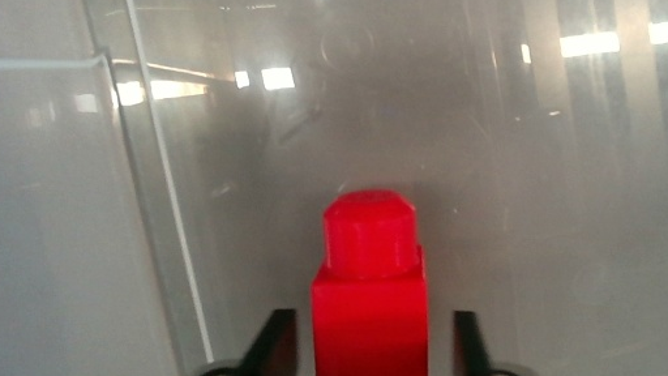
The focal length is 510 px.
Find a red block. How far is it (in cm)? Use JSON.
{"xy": [369, 283], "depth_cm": 13.5}
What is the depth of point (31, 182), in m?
0.167
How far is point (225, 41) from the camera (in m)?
0.158
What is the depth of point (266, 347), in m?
0.134
